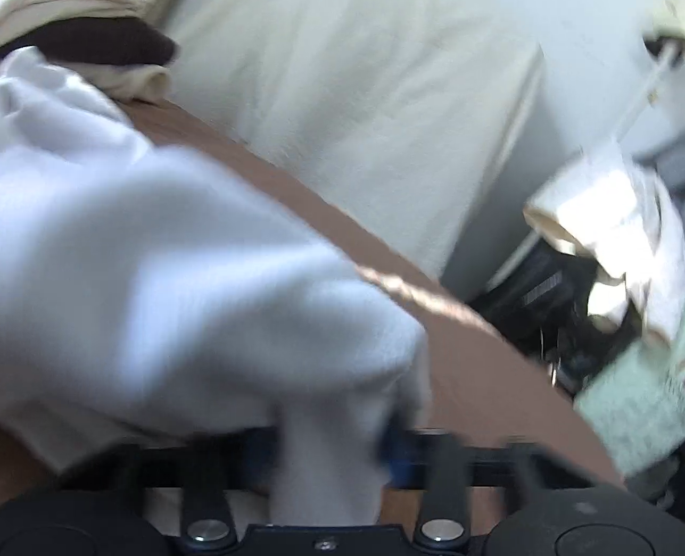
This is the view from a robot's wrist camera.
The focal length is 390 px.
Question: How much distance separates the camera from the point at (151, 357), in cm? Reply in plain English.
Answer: In this image, the depth of the point at (151, 357) is roughly 7 cm.

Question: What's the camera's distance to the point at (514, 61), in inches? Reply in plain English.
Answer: The depth of the point at (514, 61) is 28 in.

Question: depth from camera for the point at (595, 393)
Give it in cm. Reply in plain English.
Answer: From where the picture was taken, the point at (595, 393) is about 76 cm away.

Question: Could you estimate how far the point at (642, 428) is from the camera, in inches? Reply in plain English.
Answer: Seen from the camera, the point at (642, 428) lies at a depth of 28 in.

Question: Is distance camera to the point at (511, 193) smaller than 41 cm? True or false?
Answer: false

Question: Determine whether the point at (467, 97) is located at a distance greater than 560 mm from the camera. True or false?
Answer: true

